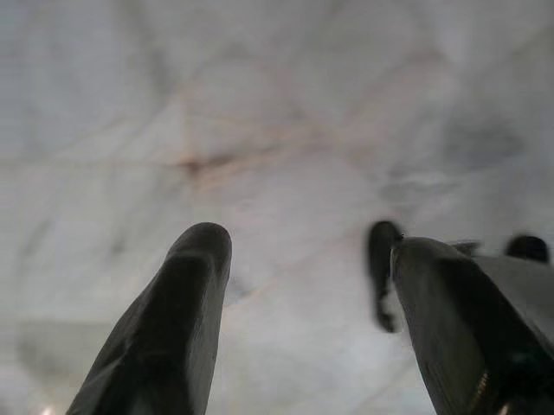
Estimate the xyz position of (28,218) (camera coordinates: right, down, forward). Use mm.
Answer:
(-539, 27, 774)

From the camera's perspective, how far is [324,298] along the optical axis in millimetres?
654

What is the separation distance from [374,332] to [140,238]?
0.483m

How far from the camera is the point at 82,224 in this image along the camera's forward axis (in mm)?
755

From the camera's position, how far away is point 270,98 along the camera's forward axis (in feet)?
2.265

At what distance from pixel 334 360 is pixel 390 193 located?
0.323 m

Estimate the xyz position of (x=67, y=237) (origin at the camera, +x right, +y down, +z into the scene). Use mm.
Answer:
(-448, 67, 761)

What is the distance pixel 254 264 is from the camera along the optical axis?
669 mm

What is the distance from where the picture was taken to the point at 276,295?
26.21 inches

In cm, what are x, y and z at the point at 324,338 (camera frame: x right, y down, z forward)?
(8.5, 24.3, 65.2)

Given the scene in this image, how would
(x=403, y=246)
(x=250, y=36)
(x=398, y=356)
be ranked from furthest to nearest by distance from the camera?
(x=250, y=36), (x=398, y=356), (x=403, y=246)

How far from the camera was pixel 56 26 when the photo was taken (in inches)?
30.45

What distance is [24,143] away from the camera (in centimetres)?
78.1

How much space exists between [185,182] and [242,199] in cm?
12.0

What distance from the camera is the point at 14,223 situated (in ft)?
2.549

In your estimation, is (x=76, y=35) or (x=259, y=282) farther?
(x=76, y=35)

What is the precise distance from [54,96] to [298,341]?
0.726m

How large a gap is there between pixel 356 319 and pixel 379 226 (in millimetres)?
173

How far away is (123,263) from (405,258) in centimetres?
72.8

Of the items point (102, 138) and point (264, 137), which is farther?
point (102, 138)

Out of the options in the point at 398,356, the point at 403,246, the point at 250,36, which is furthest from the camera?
the point at 250,36

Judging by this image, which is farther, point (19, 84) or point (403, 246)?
point (19, 84)

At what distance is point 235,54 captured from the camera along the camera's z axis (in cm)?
71.7
